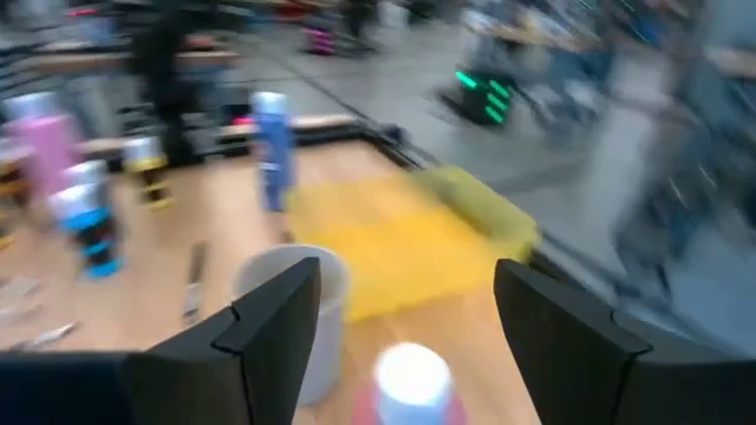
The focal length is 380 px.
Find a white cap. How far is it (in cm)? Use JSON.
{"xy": [410, 373], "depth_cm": 14.9}
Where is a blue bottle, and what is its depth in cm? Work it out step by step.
Location: (274, 143)
Edge pixels: (269, 92), (279, 210)
Size in pixels = sqrt((279 - 269)**2 + (210 - 92)**2) = 118 px
True size ~ 16.5 cm
Distance = focal length * true size / size in pixels = 380 * 16.5 / 118 = 53.1 cm
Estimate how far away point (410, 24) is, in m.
6.220
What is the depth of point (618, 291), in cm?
166.7
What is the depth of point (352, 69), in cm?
545.7
